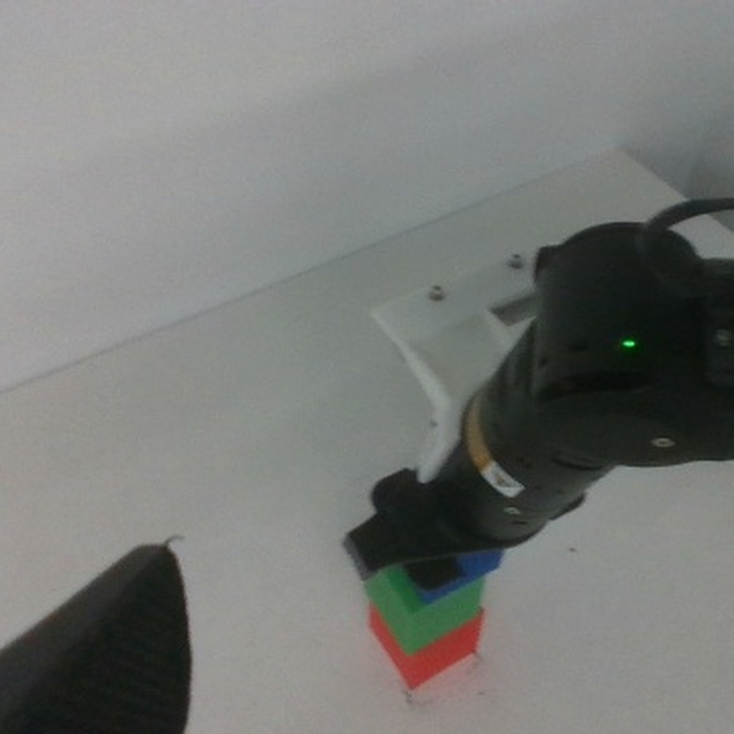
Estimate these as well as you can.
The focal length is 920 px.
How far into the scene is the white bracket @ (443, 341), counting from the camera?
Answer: about 39.9 centimeters
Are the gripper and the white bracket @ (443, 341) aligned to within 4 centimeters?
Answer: nope
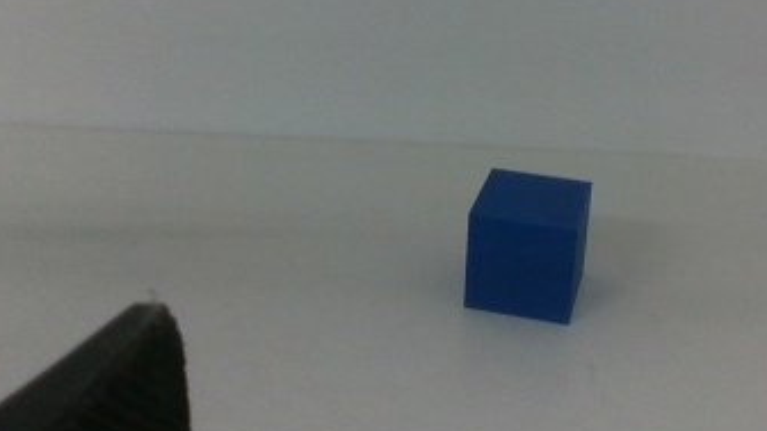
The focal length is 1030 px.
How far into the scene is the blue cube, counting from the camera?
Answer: about 46.1 centimeters
